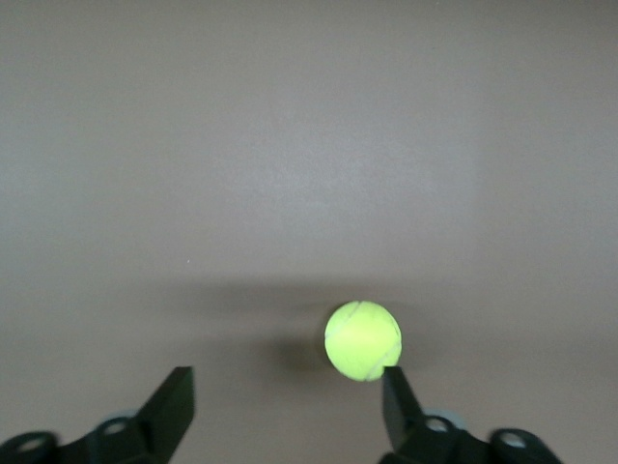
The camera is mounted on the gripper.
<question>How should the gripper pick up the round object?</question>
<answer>Center the open fingers around it, then close them gently and evenly so it doesn't roll away.</answer>
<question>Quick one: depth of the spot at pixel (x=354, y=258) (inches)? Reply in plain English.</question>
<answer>I'd estimate 13.0 in.</answer>
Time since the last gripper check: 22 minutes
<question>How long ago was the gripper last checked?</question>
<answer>22 minutes ago.</answer>
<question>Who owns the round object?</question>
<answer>The photo can't tell me that.</answer>
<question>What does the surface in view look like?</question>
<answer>A plain, smooth grey surface.</answer>
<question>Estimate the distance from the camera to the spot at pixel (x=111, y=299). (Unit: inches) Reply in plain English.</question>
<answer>Depth: 12.9 in.</answer>
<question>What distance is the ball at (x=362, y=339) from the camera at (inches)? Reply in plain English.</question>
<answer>11.6 in.</answer>
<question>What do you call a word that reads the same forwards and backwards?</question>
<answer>A word that reads the same both ways is called a palindrome.</answer>
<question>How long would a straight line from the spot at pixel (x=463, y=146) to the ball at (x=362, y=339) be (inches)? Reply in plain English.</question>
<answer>I'd say 7.3 in.</answer>
